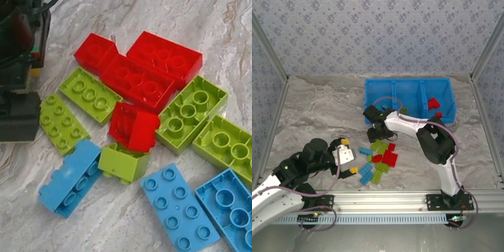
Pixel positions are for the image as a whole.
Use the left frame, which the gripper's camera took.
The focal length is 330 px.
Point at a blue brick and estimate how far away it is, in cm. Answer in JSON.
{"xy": [184, 207], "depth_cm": 24.2}
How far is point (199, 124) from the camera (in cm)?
26.3
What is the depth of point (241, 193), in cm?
23.6
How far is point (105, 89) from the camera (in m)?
0.319
